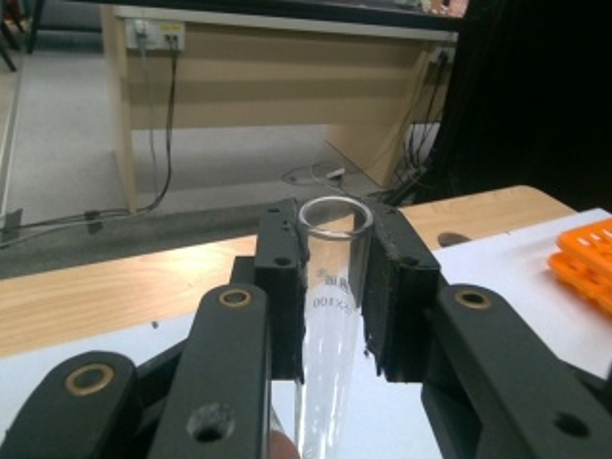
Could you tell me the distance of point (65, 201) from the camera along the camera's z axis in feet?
5.062

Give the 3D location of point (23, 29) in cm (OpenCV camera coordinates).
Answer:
(-219.2, -155.4, 308.6)

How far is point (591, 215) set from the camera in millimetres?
574

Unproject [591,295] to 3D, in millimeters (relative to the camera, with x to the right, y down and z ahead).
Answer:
(260, 60, 390)

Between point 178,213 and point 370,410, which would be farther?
point 178,213

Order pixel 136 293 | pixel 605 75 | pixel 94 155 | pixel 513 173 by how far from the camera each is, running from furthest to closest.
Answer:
pixel 94 155 > pixel 513 173 > pixel 605 75 > pixel 136 293

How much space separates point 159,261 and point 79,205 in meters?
1.370

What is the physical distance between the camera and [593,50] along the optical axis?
3.637 feet

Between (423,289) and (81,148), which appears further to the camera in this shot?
(81,148)

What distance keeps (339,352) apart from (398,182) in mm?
1970

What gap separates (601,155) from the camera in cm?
112.7

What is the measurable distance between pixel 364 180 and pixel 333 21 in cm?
83.0

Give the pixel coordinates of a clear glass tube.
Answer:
(333, 295)

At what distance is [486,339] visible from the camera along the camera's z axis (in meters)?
0.065

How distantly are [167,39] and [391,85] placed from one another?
0.920m

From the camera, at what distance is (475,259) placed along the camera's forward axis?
1.428 ft

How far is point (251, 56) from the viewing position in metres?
1.412

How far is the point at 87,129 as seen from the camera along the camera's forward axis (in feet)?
6.856
